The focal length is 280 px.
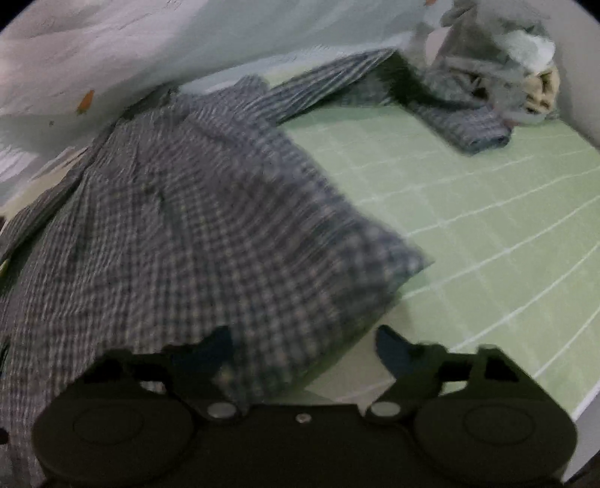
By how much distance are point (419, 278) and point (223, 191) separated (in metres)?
0.189

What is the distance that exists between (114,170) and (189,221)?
0.228 metres

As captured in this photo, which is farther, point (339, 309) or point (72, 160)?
point (72, 160)

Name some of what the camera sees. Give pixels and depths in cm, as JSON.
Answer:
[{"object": "shirt", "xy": [195, 225], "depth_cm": 23.1}, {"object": "pale sheet", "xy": [187, 45], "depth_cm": 38.3}]

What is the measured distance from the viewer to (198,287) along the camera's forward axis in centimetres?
19.0

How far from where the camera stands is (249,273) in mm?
194

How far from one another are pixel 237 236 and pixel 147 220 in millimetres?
100

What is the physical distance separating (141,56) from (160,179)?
333 mm

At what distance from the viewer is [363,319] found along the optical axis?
157 mm

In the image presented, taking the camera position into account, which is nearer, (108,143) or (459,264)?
(459,264)

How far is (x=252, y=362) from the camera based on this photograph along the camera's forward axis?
15.1 centimetres

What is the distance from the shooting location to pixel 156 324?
175 millimetres

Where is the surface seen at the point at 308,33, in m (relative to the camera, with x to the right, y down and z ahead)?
(0.008, -0.480, 0.451)

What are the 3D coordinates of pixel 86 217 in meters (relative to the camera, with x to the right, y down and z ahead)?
(-0.275, -0.054, 0.272)

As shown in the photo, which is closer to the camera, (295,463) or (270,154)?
(295,463)

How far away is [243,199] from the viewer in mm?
238

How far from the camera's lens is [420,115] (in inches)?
12.05

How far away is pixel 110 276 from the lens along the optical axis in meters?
0.209
